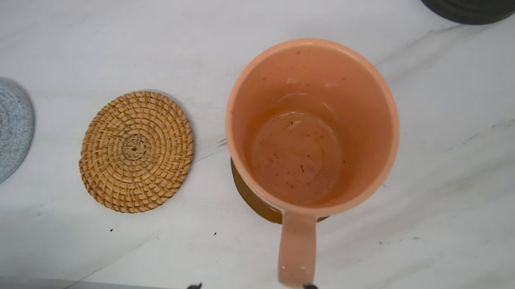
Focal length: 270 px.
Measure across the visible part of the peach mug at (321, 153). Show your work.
Real size ≈ 8.0 cm
Edge pixels: (245, 182), (398, 124)
Size in the image = √((398 − 245)² + (182 − 124)²) = 164 px
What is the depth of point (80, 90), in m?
0.27
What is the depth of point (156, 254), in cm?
23.1
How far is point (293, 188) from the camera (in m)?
0.22
